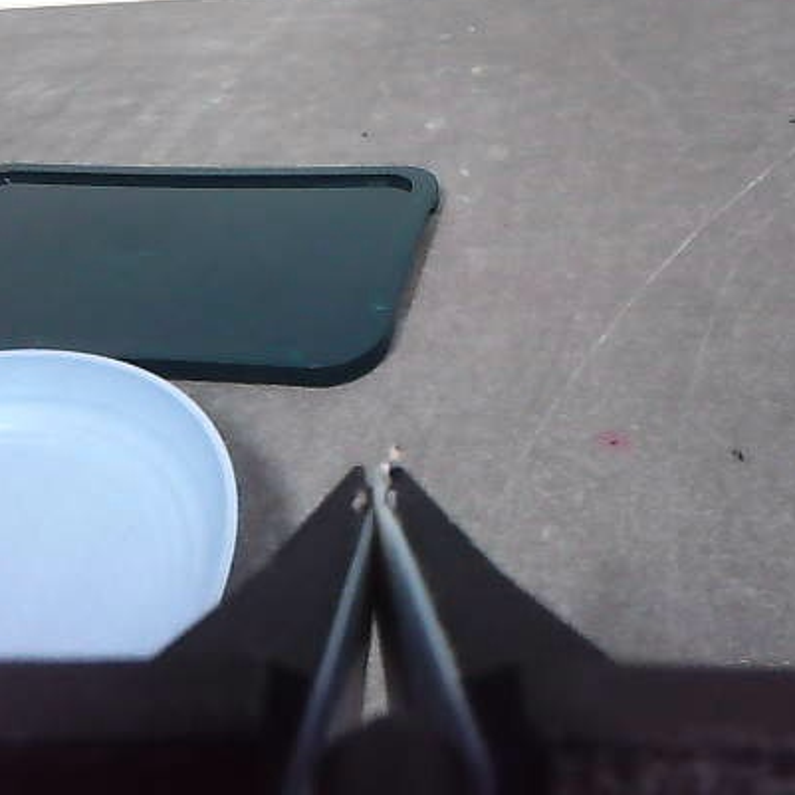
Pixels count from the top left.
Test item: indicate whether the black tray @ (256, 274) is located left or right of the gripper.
Relative to my fingers, the black tray @ (256, 274) is on my left.
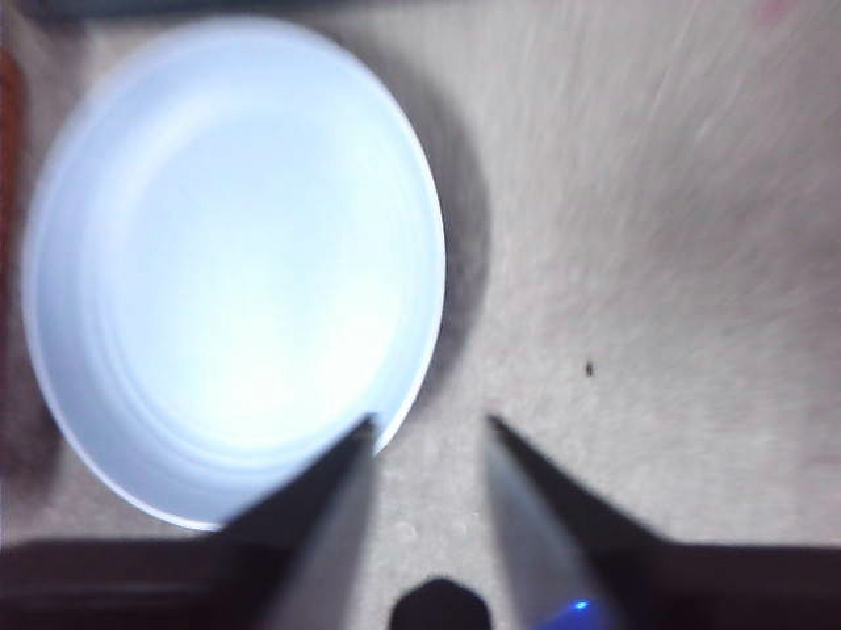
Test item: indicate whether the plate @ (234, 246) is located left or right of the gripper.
Relative to my fingers, the plate @ (234, 246) is on my left.
